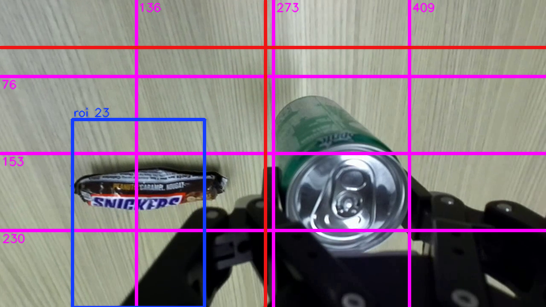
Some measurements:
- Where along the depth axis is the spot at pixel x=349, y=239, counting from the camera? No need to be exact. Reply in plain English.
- In camera coordinates, the spot at pixel x=349, y=239 has a depth of 14 cm.
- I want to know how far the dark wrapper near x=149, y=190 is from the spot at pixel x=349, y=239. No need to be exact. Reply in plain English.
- The dark wrapper near x=149, y=190 and the spot at pixel x=349, y=239 sit about 20 cm from each other.
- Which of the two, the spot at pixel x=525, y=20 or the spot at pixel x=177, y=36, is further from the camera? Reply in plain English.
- Looking at the spot at pixel x=525, y=20 and the spot at pixel x=177, y=36, the one further back is the spot at pixel x=525, y=20.
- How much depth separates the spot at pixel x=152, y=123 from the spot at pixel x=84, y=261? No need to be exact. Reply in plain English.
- The spot at pixel x=84, y=261 sits deeper in the scene than the spot at pixel x=152, y=123, by 6 cm.
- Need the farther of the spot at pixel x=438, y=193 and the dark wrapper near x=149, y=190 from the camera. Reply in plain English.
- In terms of distance to the camera, between the spot at pixel x=438, y=193 and the dark wrapper near x=149, y=190 the larger belongs to the dark wrapper near x=149, y=190.
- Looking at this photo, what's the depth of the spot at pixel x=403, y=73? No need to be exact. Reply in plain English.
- In camera coordinates, the spot at pixel x=403, y=73 has a depth of 29 cm.
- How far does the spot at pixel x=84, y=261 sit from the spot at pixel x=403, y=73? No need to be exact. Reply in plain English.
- The direct distance between the spot at pixel x=403, y=73 and the spot at pixel x=84, y=261 works out to 38 cm.
